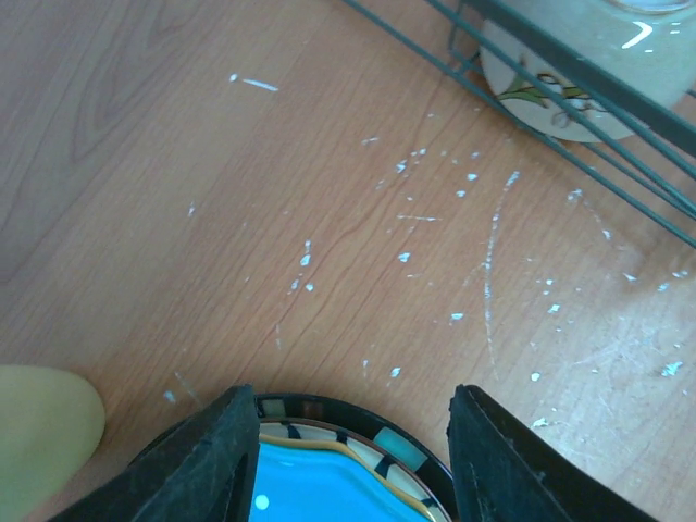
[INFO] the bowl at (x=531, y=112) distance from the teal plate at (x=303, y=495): 23.3 cm
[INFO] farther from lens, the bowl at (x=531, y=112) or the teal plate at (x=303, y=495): the bowl
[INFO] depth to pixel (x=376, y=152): 26.5 cm
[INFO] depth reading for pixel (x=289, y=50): 27.7 cm
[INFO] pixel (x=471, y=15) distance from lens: 27.0 cm
